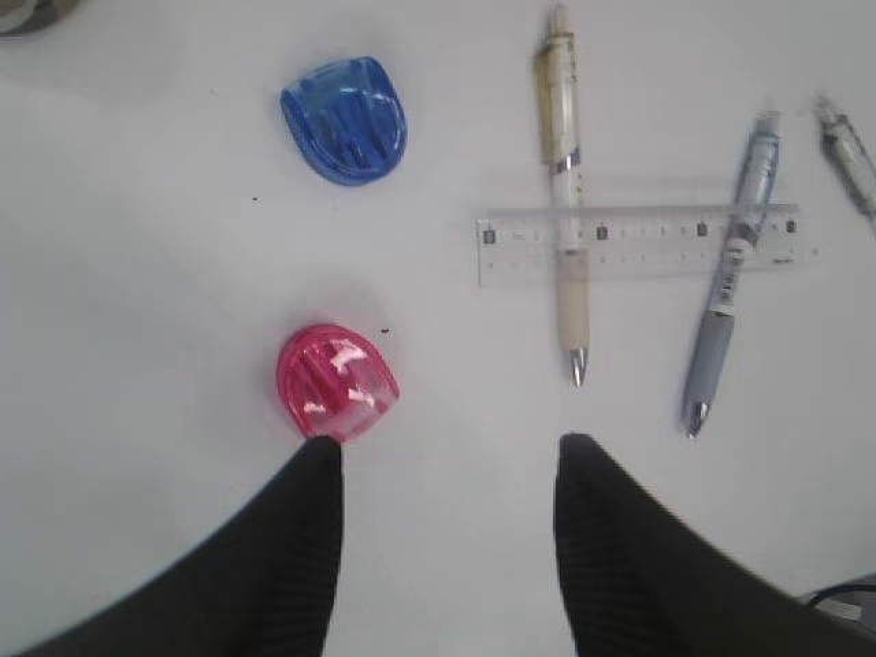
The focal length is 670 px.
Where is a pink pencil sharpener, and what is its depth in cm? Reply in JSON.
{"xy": [338, 382], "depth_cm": 22.8}
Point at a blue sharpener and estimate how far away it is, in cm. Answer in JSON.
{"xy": [345, 119], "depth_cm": 22.3}
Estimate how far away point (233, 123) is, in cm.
22.8
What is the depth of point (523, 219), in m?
0.27
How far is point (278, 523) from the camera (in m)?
0.09
